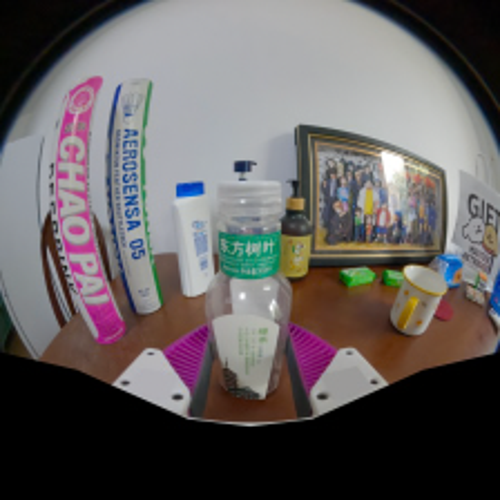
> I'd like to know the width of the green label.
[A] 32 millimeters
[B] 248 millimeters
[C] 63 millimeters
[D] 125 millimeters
[A]
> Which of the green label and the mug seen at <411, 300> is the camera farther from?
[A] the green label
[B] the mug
[B]
